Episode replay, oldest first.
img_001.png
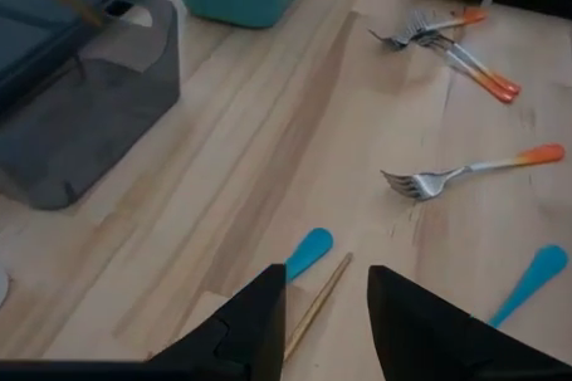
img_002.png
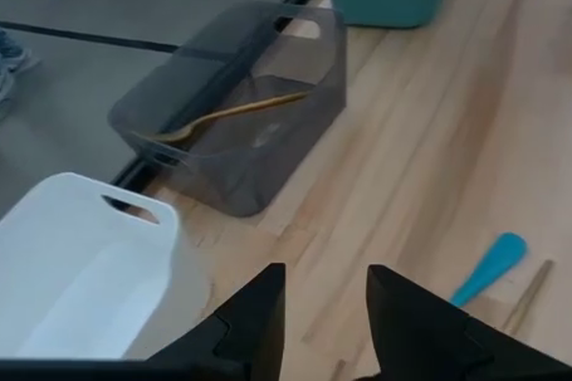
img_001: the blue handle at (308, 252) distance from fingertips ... 0.19 metres
